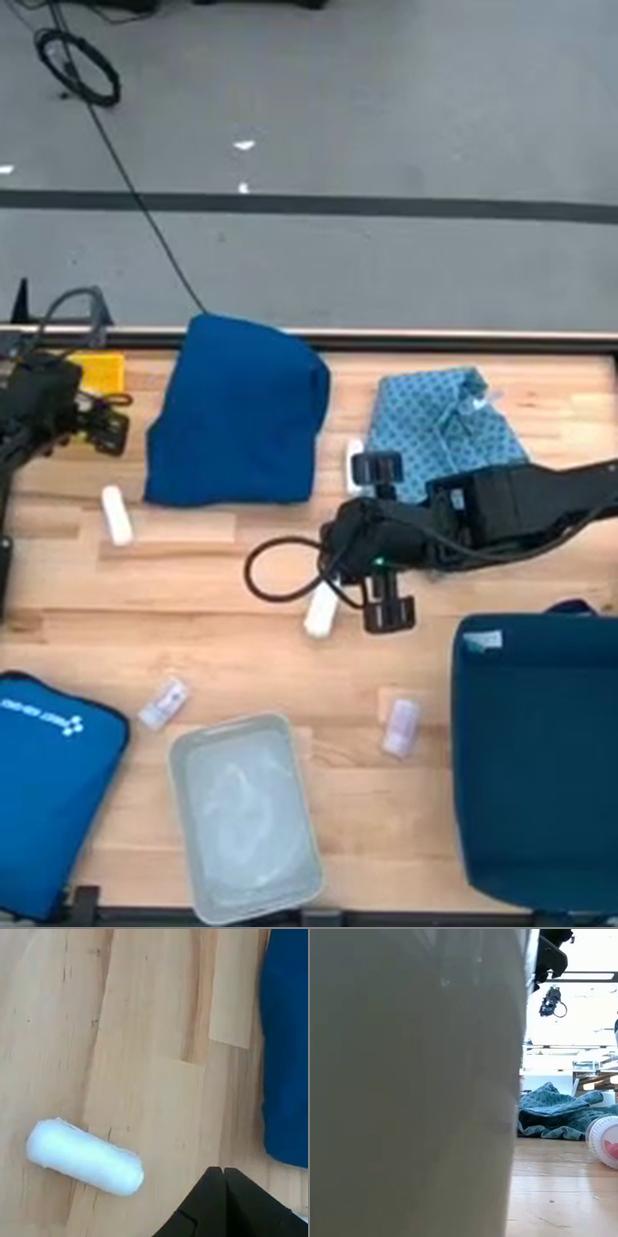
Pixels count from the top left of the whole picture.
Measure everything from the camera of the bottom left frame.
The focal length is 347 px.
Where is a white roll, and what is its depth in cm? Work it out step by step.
Location: (86, 1158)
Endpoints: (30, 1132), (140, 1184)
Size in the image = √((140 − 30)² + (1184 − 1132)²) = 122 px
Physical size ≈ 7.9 cm
Depth = focal length × physical size ÷ size in the image = 347 × 7.9 ÷ 122 = 22.5 cm
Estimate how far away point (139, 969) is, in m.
0.29
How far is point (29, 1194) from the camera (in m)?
0.23
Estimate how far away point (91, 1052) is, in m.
0.26
